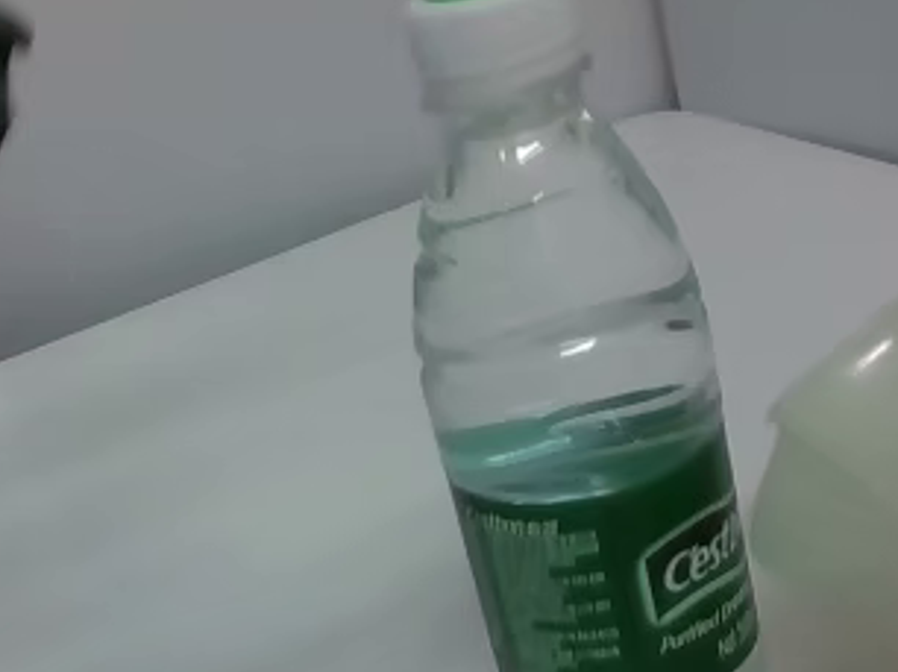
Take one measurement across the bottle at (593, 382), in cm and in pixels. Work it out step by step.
Actual size ~ 5.8 cm
Edge pixels: (432, 415), (714, 359)
Apparent size = sqrt((714 - 432)**2 + (415 - 359)**2) = 288 px
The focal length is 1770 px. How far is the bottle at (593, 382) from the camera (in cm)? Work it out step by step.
Depth = focal length * actual size / apparent size = 1770 * 5.8 / 288 = 35.6 cm
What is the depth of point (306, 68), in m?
0.78
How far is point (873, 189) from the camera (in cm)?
67.9
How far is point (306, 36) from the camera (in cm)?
77.8
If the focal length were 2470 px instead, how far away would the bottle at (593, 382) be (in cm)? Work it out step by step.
Depth = focal length * actual size / apparent size = 2470 * 5.8 / 288 = 49.7 cm
